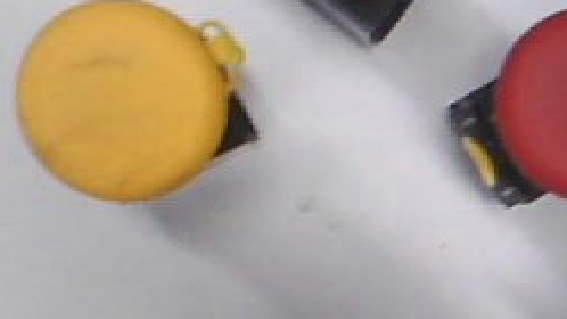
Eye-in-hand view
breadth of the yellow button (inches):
1.5
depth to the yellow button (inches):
8.2
